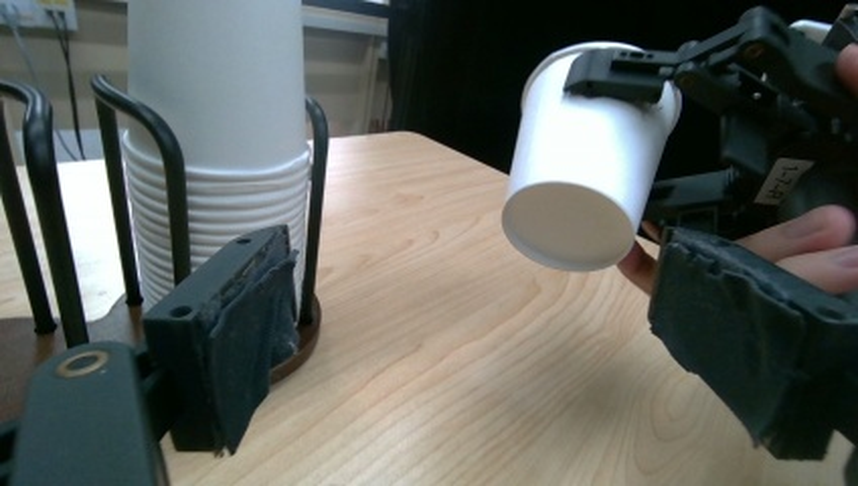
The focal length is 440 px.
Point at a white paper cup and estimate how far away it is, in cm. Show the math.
Pixel: (591, 138)
Opposite edges: (521, 131), (652, 178)
Apparent size = √((652 - 521)² + (178 - 131)²) = 139 px
Actual size ≈ 5.7 cm
Depth = focal length × actual size / apparent size = 440 × 5.7 / 139 = 18.0 cm
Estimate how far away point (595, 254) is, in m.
0.191
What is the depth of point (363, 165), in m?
0.514
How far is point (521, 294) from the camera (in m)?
0.337
